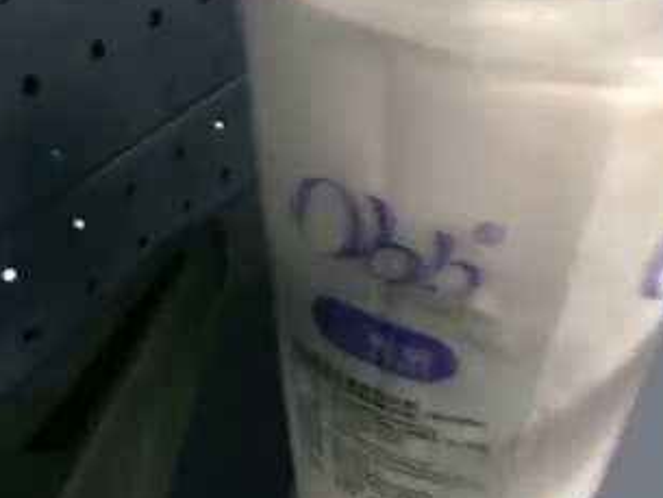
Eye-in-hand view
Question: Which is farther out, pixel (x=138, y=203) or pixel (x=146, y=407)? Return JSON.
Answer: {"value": "pixel (x=138, y=203)"}

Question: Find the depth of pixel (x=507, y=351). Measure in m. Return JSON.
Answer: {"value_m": 0.103}

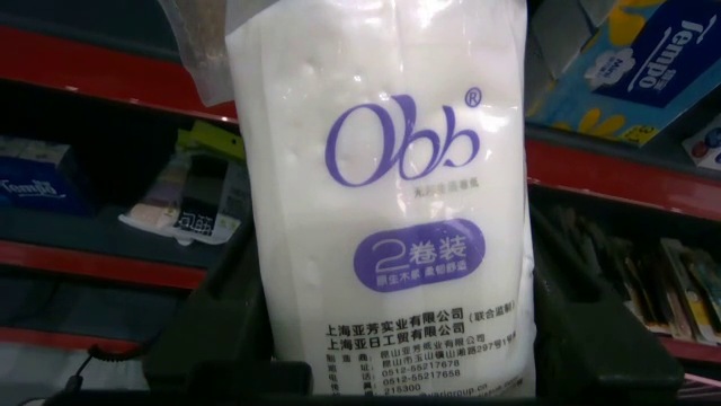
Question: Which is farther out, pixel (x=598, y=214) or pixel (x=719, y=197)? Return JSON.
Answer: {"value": "pixel (x=598, y=214)"}

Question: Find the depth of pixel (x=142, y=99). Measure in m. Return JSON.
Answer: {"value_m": 0.290}

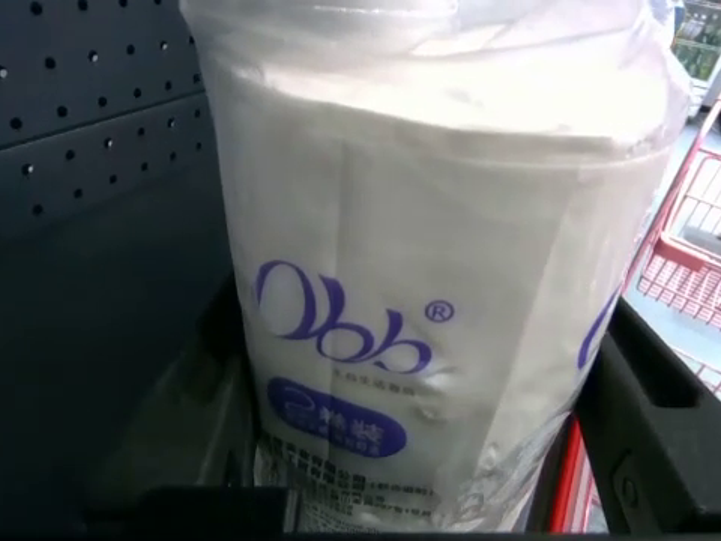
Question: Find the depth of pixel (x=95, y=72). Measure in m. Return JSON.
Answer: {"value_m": 0.281}

